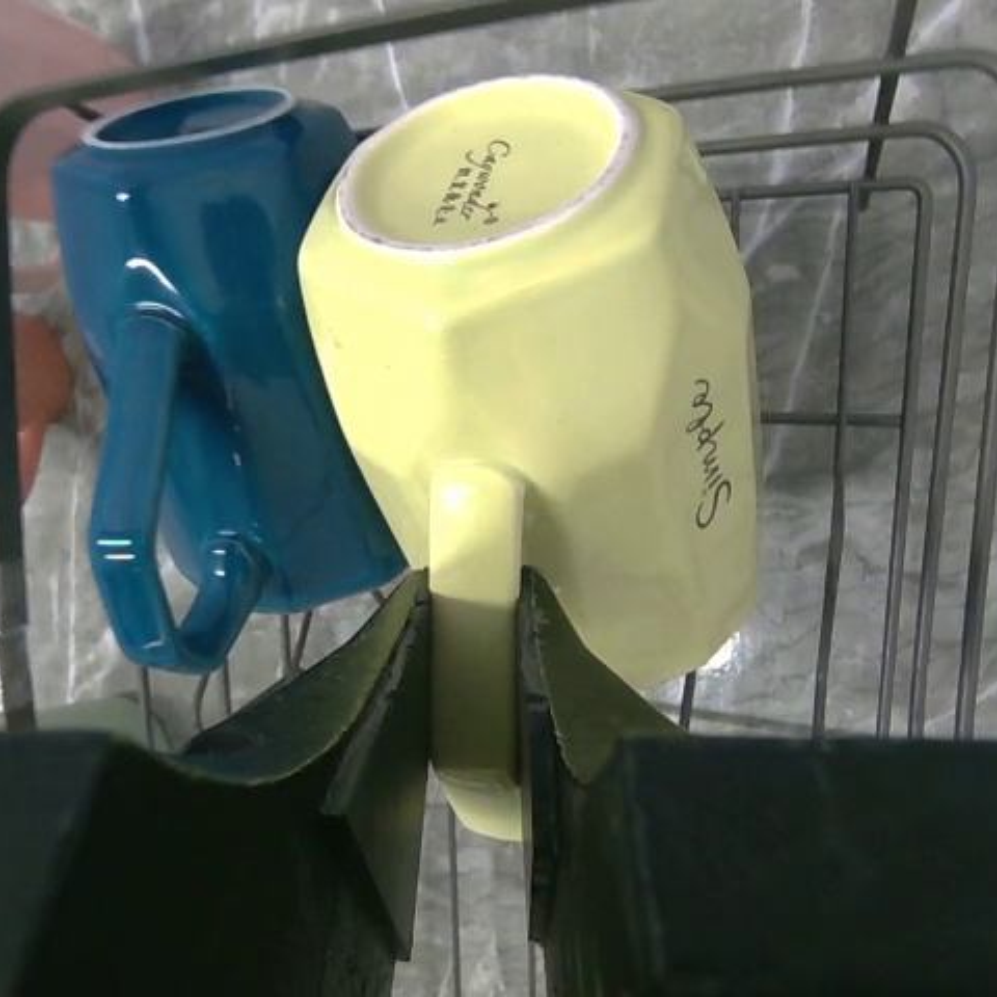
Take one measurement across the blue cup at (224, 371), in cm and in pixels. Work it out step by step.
Real size ≈ 11.7 cm
Endpoints: (192, 93), (253, 609)
Apparent size = √((253 − 192)² + (609 − 93)²) = 520 px
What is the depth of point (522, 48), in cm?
26.4
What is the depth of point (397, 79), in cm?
28.3
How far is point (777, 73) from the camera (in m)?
0.228
